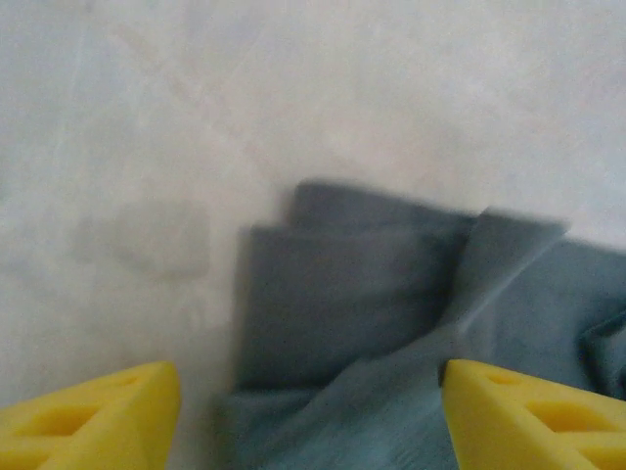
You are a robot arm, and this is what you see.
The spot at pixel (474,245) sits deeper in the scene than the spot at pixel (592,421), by 6 centimeters.
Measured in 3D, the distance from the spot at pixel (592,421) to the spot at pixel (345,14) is 12 centimeters.
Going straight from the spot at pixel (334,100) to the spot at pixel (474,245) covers 7 centimeters.
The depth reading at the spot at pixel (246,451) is 10 centimeters.
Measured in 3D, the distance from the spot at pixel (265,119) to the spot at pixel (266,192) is 2 centimeters.
